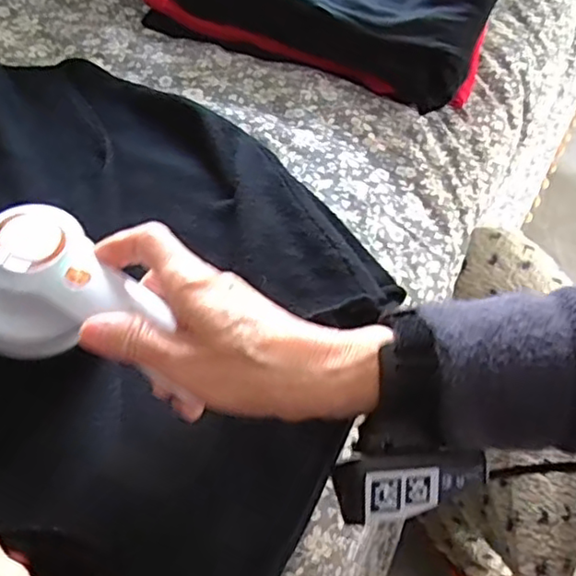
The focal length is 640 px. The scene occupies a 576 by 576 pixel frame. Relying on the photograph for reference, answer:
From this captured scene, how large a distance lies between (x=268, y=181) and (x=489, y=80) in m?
0.286

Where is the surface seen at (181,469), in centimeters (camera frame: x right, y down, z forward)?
(-5.8, 9.8, 35.8)

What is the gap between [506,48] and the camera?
0.629 m

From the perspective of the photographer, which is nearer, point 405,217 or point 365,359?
point 365,359

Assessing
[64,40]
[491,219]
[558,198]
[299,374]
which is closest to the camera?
[299,374]

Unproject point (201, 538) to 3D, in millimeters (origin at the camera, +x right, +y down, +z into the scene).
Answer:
(-46, 132, 350)

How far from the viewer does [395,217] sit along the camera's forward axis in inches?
19.28

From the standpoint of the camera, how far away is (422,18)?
0.534 m

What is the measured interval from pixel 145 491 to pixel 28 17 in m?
0.484

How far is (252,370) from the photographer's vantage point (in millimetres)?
289

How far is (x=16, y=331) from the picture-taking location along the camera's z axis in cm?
35.3

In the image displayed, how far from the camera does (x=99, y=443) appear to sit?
35.2 cm

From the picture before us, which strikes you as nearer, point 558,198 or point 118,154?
point 118,154

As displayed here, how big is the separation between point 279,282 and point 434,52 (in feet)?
0.833

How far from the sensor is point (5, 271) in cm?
32.9

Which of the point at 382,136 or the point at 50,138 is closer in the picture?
the point at 50,138

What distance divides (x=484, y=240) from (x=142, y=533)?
0.355 metres

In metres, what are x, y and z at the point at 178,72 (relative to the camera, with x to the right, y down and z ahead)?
(-0.098, -0.193, 0.561)

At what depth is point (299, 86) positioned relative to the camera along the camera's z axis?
549mm

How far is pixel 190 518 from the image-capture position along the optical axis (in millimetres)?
353

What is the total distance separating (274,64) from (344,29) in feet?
0.242

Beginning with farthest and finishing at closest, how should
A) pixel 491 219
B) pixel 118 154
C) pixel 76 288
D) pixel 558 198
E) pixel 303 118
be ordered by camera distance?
pixel 558 198 > pixel 491 219 > pixel 303 118 > pixel 118 154 > pixel 76 288

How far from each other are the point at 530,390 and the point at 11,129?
407 mm
